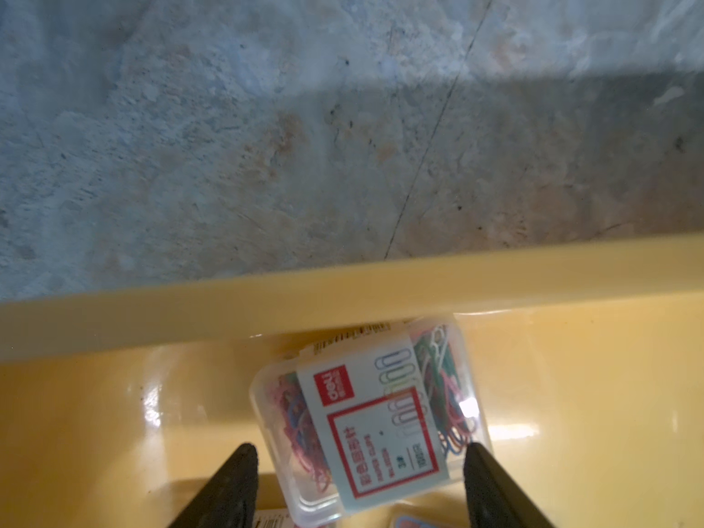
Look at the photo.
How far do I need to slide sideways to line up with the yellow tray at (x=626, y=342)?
Right 10.4 centimeters
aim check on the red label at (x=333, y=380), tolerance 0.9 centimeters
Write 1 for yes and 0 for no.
0
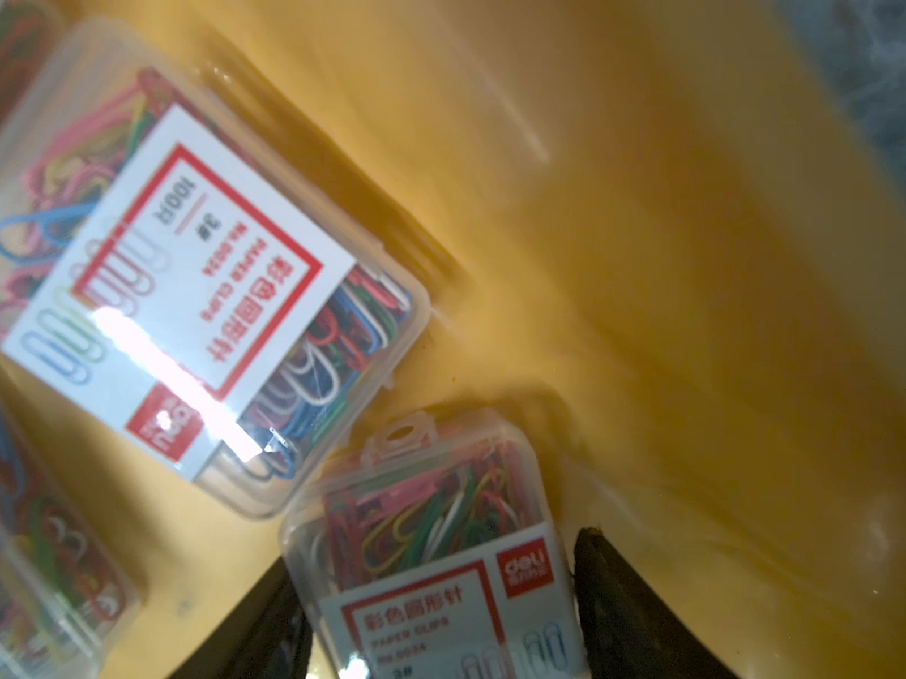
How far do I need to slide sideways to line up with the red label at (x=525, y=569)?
Right 1.6 centimeters
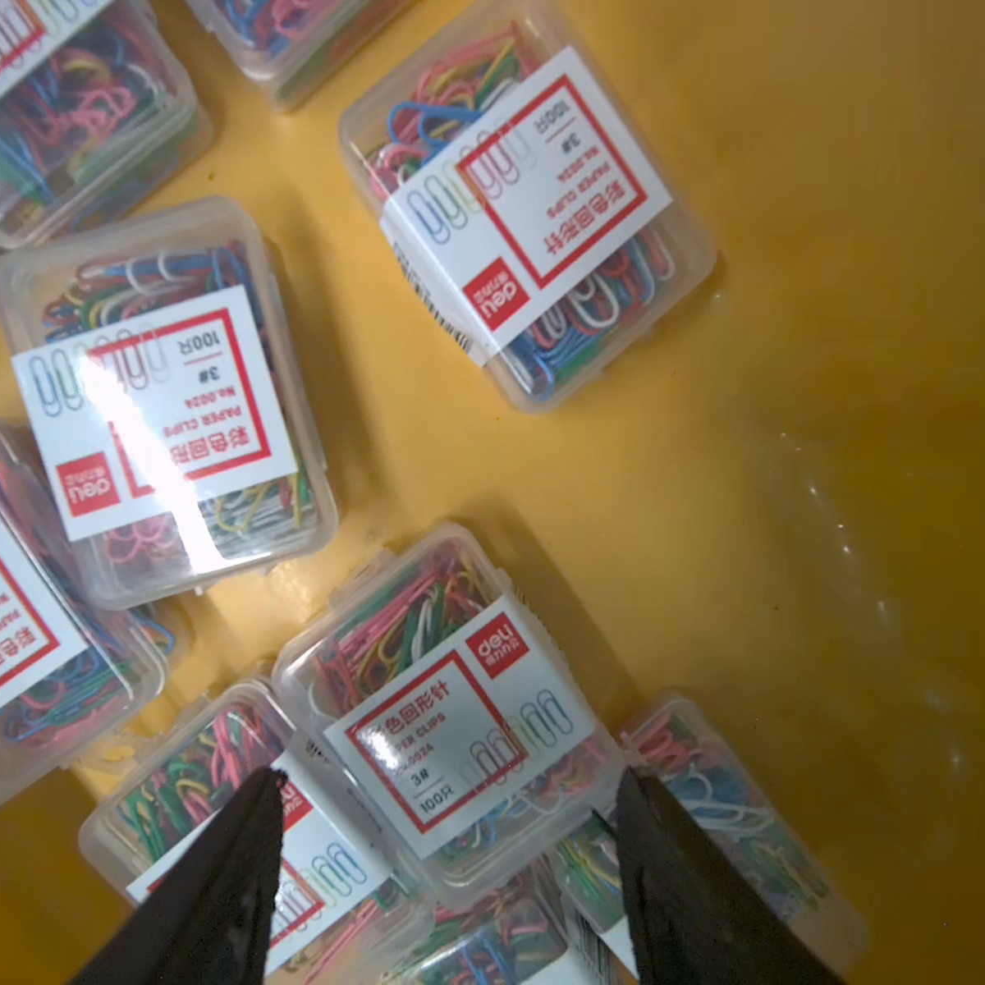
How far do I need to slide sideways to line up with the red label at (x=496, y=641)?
Right 1.1 centimeters
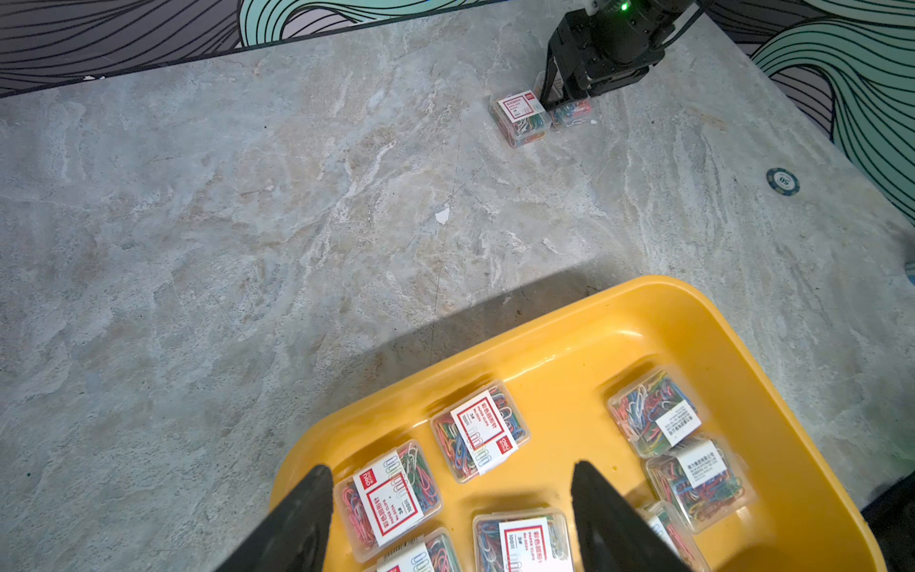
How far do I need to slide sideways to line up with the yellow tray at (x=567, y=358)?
Right 10.9 centimeters
